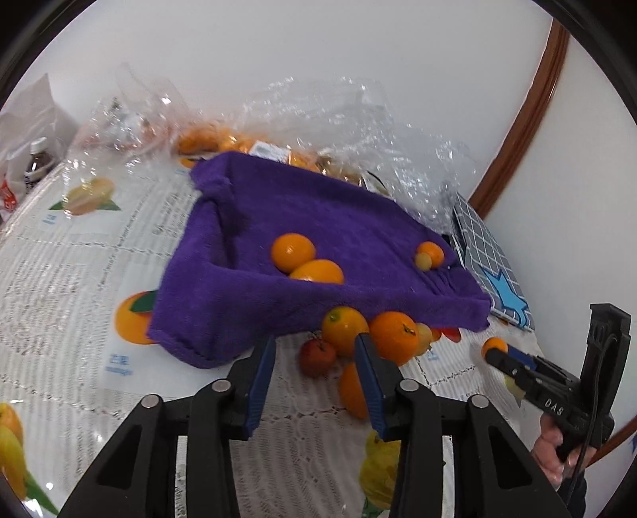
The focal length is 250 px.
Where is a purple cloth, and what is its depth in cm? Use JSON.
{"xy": [222, 297], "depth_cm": 12.4}
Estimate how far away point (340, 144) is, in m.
0.39
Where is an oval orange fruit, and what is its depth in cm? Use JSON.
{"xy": [343, 322], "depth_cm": 15.2}
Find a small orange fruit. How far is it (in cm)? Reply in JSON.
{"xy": [293, 250], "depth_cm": 18.2}
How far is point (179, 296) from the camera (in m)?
0.12
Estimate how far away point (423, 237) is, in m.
0.36
